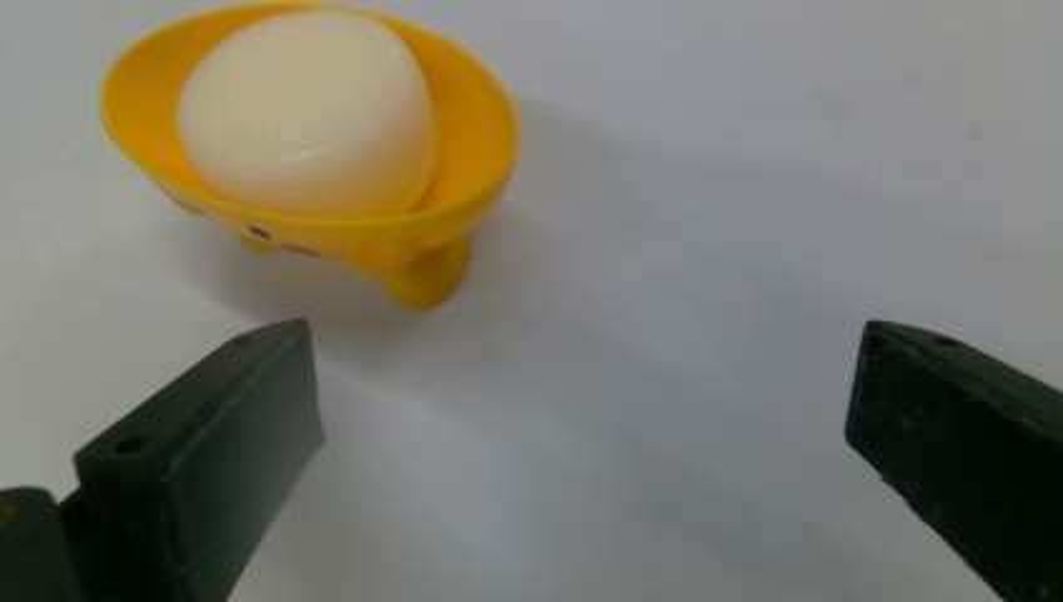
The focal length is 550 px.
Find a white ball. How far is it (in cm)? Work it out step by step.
Position in the image: (307, 126)
Opposite edges: (179, 114), (432, 114)
Span in the image = 432 - 179 = 253 px
Real span ≈ 6.6 cm
Depth = focal length · real span / span in the image = 550 · 6.6 / 253 = 14.3 cm
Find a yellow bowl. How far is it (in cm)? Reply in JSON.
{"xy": [407, 247], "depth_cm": 13.7}
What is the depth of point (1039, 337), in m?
0.16
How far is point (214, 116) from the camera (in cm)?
13.8
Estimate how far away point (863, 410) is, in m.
0.09
